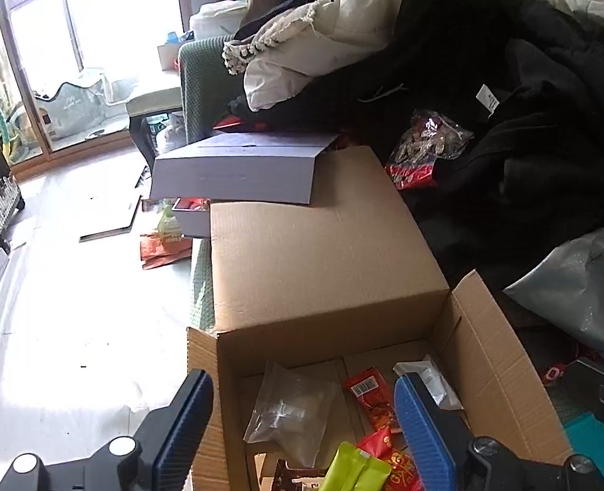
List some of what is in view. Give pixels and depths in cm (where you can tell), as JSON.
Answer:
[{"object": "open cardboard box", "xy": [498, 333], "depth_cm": 26.4}, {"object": "slim red sachet", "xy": [374, 399], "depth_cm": 32.3}, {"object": "flat lilac box", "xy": [239, 173], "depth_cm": 42.0}, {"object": "brown packet", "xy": [297, 486], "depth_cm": 25.3}, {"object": "closed carton", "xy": [320, 242], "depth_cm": 36.6}, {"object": "clear plastic bag", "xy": [291, 411]}]

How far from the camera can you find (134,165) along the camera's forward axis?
153.2cm

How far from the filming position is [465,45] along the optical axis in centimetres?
35.4

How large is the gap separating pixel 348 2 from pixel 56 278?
1219mm

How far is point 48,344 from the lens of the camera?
0.843 meters

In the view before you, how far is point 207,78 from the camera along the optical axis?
782 mm

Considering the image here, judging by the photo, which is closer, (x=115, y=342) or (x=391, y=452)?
(x=391, y=452)

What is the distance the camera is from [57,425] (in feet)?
2.185

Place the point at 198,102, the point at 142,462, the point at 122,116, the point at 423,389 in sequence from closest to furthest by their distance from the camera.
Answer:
1. the point at 142,462
2. the point at 423,389
3. the point at 198,102
4. the point at 122,116

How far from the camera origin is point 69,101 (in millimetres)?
1852

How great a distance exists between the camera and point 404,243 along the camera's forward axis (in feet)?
1.198

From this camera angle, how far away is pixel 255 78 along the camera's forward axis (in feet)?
1.672

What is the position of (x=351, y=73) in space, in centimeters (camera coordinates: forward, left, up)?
(48.1, -7.2, 25.8)

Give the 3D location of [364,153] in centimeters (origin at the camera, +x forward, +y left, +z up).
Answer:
(47.8, -8.7, 13.0)

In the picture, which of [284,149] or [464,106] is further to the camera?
[284,149]

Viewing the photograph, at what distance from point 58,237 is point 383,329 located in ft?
4.543

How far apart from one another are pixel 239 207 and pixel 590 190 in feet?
1.249

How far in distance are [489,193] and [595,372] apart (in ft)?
0.864
